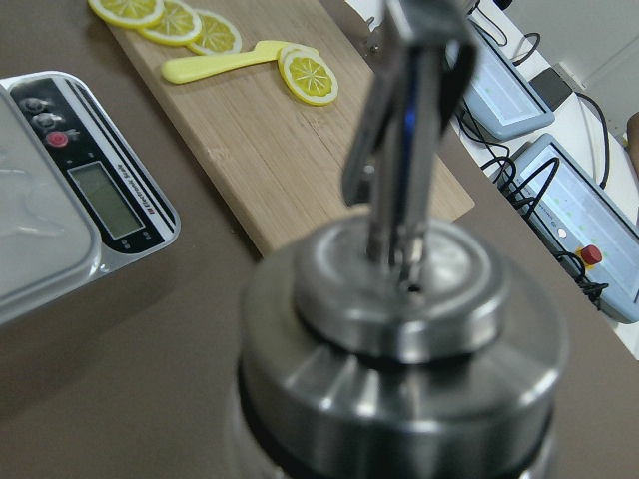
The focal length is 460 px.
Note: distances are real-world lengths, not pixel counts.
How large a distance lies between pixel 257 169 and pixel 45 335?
183 mm

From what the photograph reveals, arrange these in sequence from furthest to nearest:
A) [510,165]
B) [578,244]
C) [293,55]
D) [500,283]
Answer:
[578,244] > [510,165] > [293,55] > [500,283]

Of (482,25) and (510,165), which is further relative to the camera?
(482,25)

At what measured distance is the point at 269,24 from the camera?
452 millimetres

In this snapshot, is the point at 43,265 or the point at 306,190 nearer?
the point at 43,265

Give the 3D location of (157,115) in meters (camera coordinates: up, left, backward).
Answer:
(0.096, 0.128, -0.361)

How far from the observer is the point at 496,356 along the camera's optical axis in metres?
0.151

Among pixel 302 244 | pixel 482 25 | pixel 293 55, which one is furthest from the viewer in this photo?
pixel 482 25

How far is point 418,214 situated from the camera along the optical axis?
0.138 meters

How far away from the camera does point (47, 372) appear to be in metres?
0.250

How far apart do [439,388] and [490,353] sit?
23 millimetres

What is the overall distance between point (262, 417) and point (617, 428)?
1.411ft

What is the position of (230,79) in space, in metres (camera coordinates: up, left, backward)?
(0.135, 0.077, -0.392)

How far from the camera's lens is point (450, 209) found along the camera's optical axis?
0.448m

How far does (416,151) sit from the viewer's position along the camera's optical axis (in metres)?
0.125

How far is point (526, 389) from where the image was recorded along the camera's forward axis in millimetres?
147

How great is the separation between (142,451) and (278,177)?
211 millimetres

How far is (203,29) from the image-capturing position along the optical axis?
0.398 meters

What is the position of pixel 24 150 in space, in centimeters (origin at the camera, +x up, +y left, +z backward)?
(5.0, 16.7, -26.0)

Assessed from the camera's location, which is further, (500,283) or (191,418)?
(191,418)

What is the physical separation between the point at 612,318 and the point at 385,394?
68.2 centimetres

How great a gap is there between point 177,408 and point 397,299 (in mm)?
185

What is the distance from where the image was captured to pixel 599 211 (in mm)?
779
